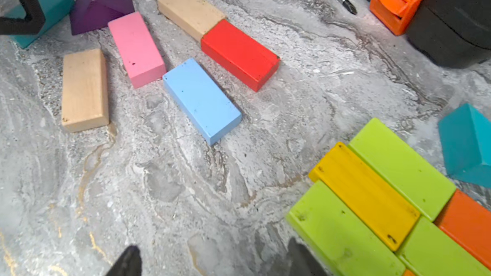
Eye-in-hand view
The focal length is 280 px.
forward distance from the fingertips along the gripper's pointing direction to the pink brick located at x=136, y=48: 15.4 centimetres
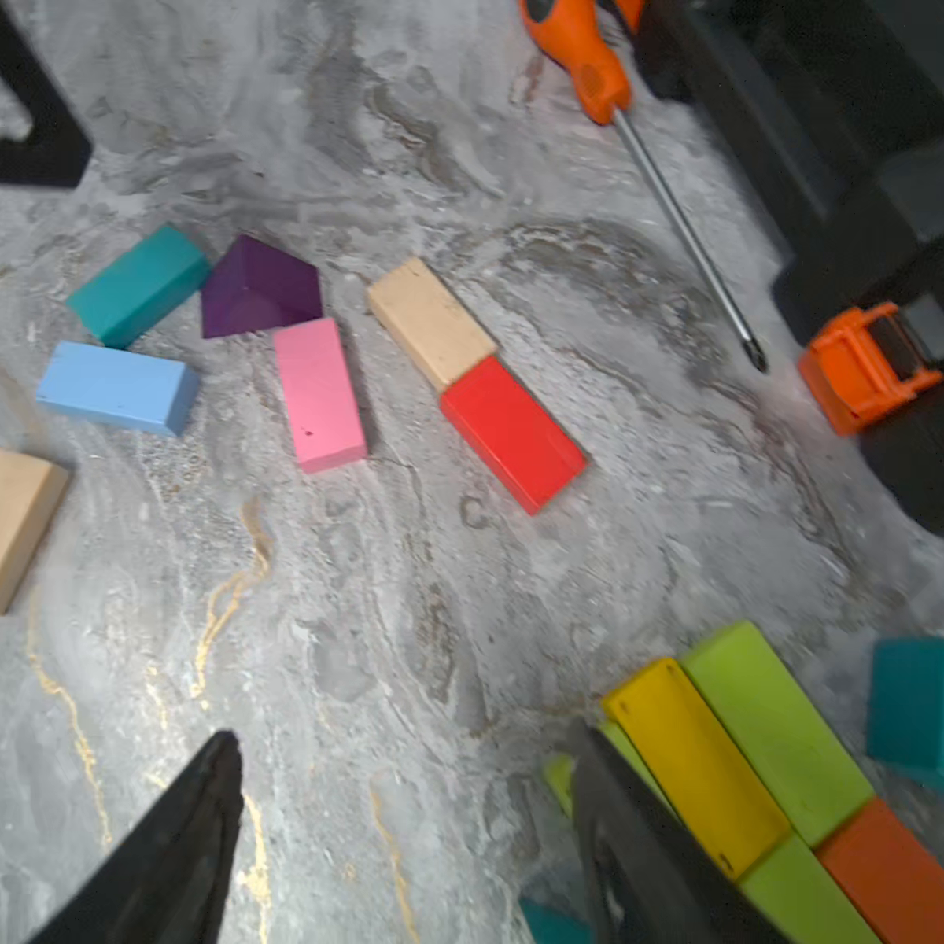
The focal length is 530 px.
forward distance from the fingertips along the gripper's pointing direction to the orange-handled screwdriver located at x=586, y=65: 27.0 centimetres
